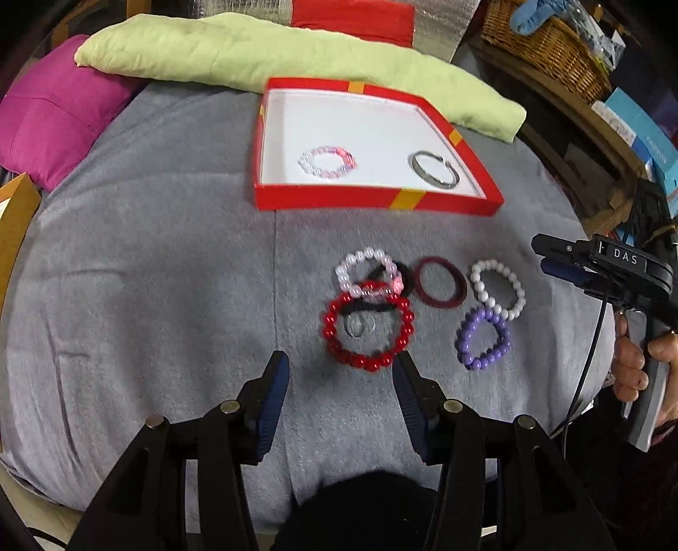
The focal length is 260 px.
How far away does pixel x=239, y=302 sit from the point where this was shot? Answer: ~16.5 centimeters
Can you see whether the grey blanket at pixel x=148, y=254 or the red tray at pixel x=373, y=199 is farther from the camera? Answer: the red tray
What's the distance from my viewpoint to pixel x=356, y=351? Answer: ~16.6 centimeters
Check: pixel x=201, y=437 nearer than 4 centimeters to camera? Return a boolean. Answer: false
Which is the closer of the two, pixel x=257, y=304 or pixel x=508, y=237? Answer: pixel x=257, y=304
Where along the depth axis is pixel x=534, y=365, counting from the camera? Answer: ~19.4 centimeters
What's the distance between the grey blanket at pixel x=148, y=254 and the red tray at pixel x=373, y=199? Answer: ~19.5 centimeters
Straight-line distance, pixel x=376, y=202 to pixel x=239, y=302? Answer: ~14.4 centimeters
